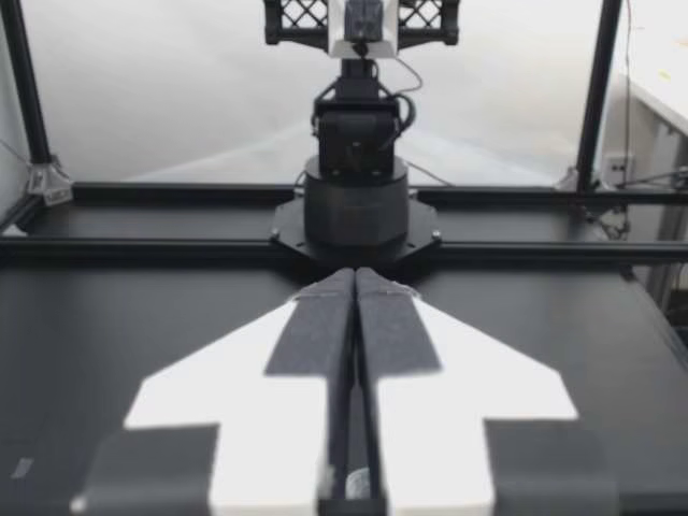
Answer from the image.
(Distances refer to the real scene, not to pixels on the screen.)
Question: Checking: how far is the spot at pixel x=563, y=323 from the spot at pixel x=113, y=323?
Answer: 45.0 centimetres.

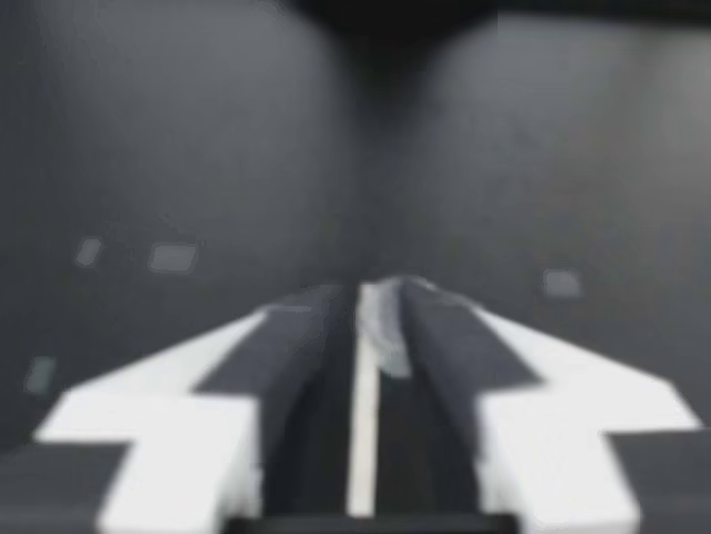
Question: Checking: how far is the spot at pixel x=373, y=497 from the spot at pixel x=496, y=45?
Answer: 38.0 centimetres.

